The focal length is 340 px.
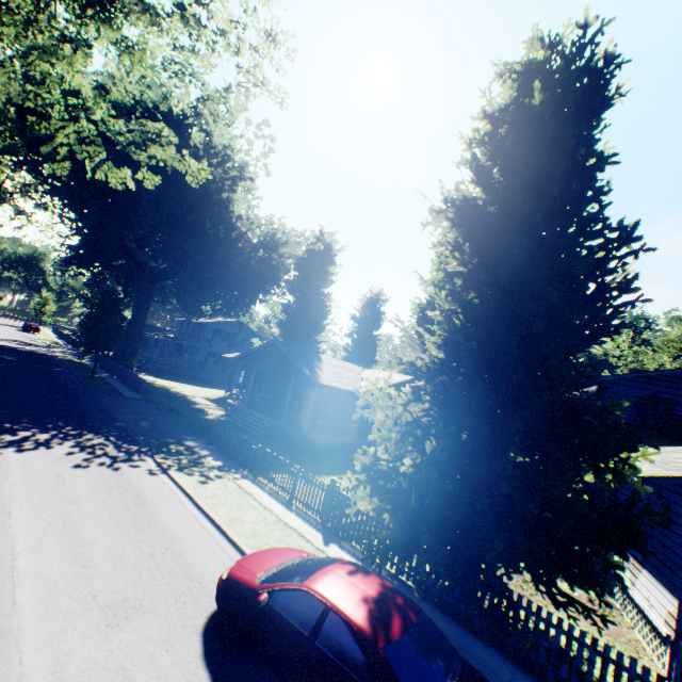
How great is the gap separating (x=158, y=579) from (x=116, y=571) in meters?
0.84

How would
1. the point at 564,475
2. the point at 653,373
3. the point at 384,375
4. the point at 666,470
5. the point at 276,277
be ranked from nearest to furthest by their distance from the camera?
the point at 564,475 → the point at 666,470 → the point at 653,373 → the point at 384,375 → the point at 276,277

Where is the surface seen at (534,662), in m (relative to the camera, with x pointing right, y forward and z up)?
(4.25, 7.49, -7.06)

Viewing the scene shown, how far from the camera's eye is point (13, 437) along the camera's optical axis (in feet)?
41.0

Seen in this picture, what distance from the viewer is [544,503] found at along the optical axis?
7.72 meters

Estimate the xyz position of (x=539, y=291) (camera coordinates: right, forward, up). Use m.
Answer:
(4.26, 7.30, 1.06)

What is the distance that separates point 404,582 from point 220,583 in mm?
5144

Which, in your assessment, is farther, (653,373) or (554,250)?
(653,373)

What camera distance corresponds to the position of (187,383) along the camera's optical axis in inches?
1676

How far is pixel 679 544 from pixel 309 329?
32.2 m

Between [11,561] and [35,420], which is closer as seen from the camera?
[11,561]

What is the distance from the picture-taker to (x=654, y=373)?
16578 mm

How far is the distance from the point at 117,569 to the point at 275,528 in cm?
435

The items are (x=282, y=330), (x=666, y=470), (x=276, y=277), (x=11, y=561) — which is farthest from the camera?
(x=282, y=330)

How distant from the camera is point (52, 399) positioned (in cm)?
1912

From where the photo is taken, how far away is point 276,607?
5637 millimetres

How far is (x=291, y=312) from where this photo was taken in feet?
122

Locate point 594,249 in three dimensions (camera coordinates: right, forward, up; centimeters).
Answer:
(644, 867, 232)

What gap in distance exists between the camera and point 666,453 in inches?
468

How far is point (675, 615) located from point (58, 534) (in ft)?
47.7

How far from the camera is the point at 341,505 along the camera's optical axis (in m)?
11.5

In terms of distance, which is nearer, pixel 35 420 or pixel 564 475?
pixel 564 475

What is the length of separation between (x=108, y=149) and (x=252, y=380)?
76.3 feet
